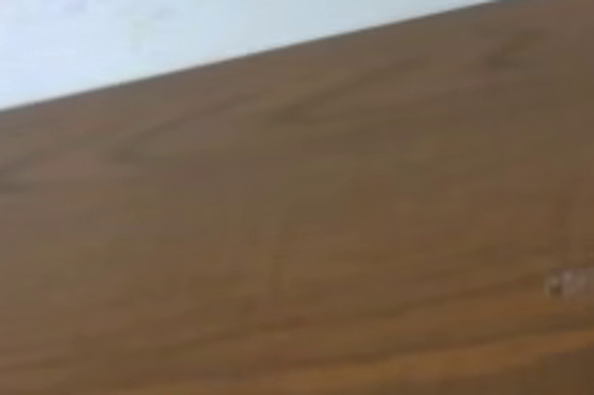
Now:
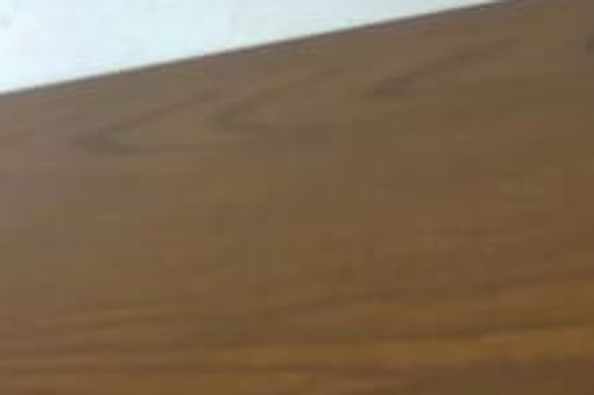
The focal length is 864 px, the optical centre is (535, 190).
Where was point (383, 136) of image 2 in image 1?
[286, 162]
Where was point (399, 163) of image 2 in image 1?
[302, 188]
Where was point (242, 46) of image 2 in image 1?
[143, 76]
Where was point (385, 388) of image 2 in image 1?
out of view
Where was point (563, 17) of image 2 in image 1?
[466, 35]
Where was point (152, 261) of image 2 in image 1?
[47, 302]
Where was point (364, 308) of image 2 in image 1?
[266, 338]
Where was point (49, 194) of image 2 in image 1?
out of view
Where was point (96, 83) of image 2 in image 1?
out of view
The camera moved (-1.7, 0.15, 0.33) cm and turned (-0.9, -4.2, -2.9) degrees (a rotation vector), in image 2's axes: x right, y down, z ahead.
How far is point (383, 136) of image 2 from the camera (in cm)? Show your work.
In image 1: (286, 162)
Lens distortion: small
Corrected for the turn = (286, 162) rotated by (0.9, 4.2, 2.9) degrees = (355, 138)
Disparity in x = 355 − 383 = -28 px
Pixels from centre = 355 − 535 = -180 px
Depth = (focal length × move right − pixels from centre × move ahead) ÷ disparity = (864 × (-1.7) − (-180) × 0.33) ÷ (-28) = (-1468.8 − (-59.4)) ÷ (-28) = -1409.4 ÷ (-28) = 50.3 cm
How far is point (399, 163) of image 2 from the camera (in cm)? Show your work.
In image 1: (302, 188)
Lens distortion: small
Corrected for the turn = (302, 188) rotated by (0.9, 4.2, 2.9) degrees = (369, 165)
Disparity in x = 369 − 399 = -30 px
Pixels from centre = 369 − 535 = -166 px
Depth = (focal length × move right − pixels from centre × move ahead) ÷ disparity = (864 × (-1.7) − (-166) × 0.33) ÷ (-30) = (-1468.8 − (-54.78)) ÷ (-30) = -1414.02 ÷ (-30) = 47.1 cm
